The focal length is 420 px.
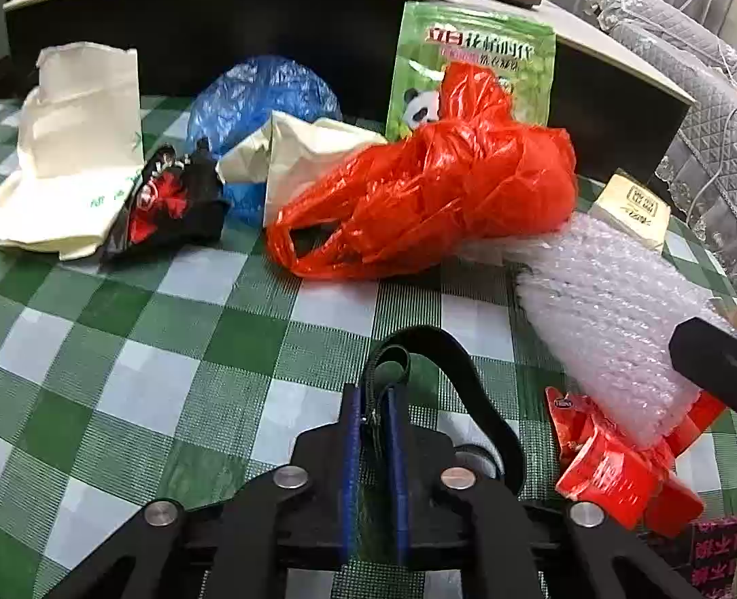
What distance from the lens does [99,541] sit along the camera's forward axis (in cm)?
9.4

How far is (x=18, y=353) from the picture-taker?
0.13 meters

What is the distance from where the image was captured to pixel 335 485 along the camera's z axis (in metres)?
0.08

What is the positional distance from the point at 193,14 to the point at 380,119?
0.511 ft

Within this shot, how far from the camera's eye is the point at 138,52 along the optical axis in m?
0.24

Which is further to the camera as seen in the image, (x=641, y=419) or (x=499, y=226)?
(x=499, y=226)

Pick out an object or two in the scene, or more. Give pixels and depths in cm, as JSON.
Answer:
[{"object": "black-and-red wrapper", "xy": [172, 202], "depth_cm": 16.5}, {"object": "black strap", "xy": [444, 366], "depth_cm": 13.1}]

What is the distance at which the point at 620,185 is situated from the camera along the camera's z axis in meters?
0.24

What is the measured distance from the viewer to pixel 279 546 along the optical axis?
6.4 cm

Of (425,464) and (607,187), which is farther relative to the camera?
(607,187)

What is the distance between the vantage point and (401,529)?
68 millimetres

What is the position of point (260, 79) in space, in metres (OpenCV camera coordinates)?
(-0.061, -0.122, 0.205)

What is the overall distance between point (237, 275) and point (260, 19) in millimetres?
181

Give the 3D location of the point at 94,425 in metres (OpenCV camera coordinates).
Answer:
(-0.095, 0.044, 0.118)

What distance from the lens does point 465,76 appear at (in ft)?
0.60

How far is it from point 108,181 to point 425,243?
17.5 cm

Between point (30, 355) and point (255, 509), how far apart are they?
13.0cm

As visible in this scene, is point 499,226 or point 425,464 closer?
point 425,464
